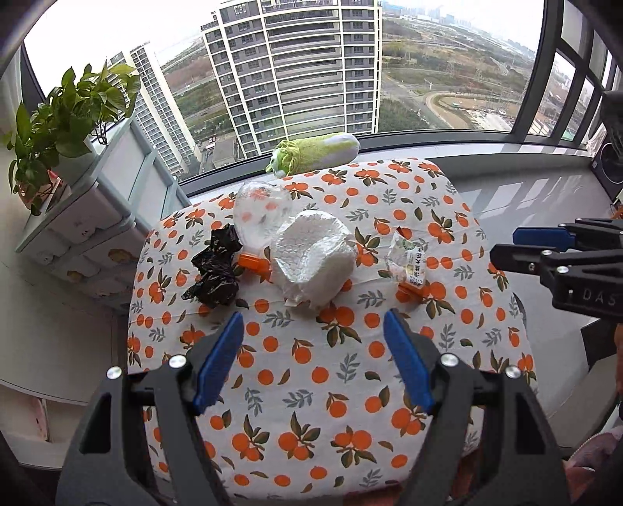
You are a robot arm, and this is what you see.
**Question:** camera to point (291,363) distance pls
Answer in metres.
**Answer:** 0.274

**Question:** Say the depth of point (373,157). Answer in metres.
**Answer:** 1.112

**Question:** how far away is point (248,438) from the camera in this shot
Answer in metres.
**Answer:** 0.227

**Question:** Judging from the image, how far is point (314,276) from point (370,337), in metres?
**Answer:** 0.105

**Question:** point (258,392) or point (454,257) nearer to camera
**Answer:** point (258,392)

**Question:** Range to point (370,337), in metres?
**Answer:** 0.279

